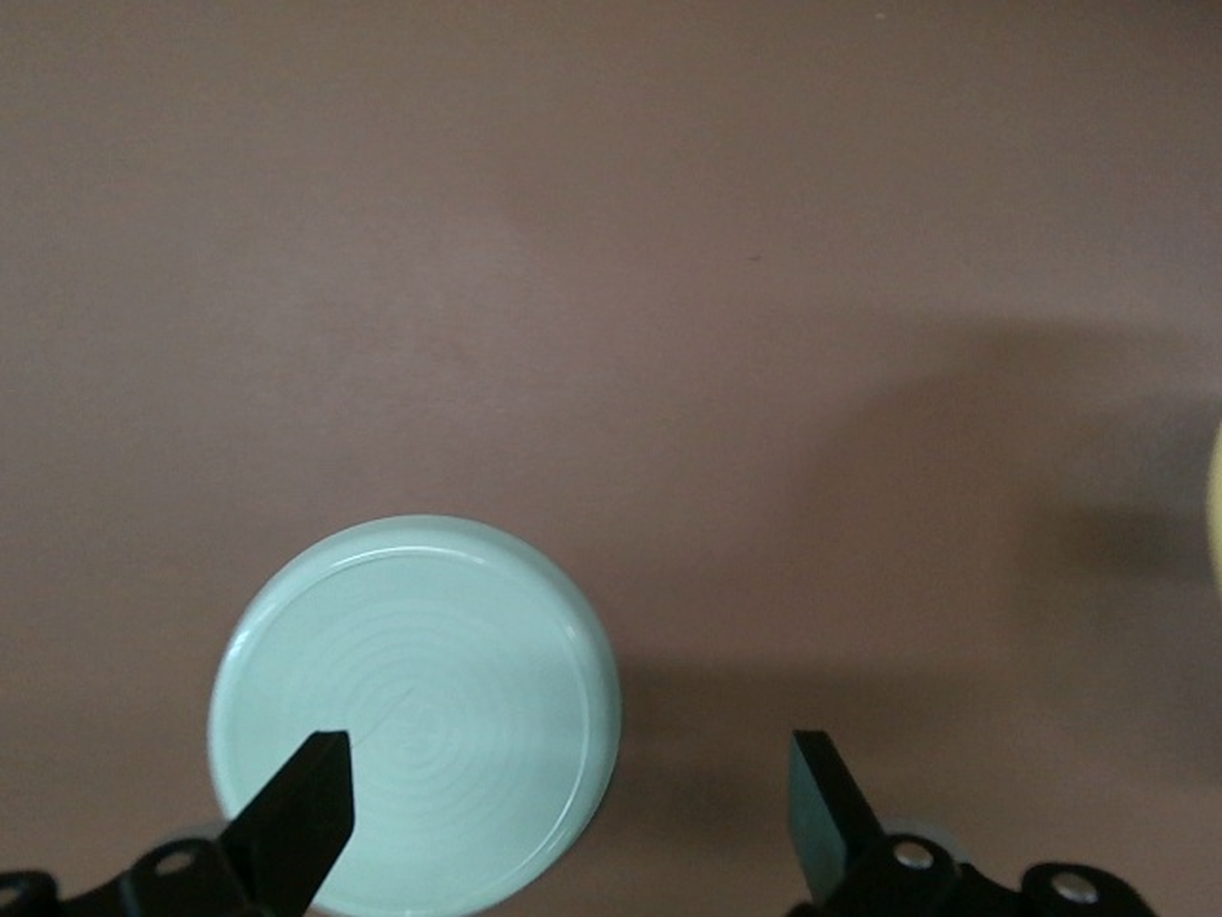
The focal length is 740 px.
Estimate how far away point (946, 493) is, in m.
0.354
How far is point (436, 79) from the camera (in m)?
0.349
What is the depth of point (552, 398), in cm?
34.8
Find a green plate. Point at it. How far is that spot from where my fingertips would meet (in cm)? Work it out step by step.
Where the fingertips would meet: pixel (570, 746), depth ≈ 16.4 cm
Green plate: pixel (413, 709), depth ≈ 31.4 cm
Forward = object depth - fingertip depth = 31.4 - 16.4 = 15.0 cm
Right of the fingertips ≈ -7.6 cm
Down from the fingertips ≈ 4.1 cm
Total distance = sqrt(forward^2 + right^2 + down^2) = sqrt(15.0^2 + (-7.6)^2 + 4.1^2) = 17.3 cm
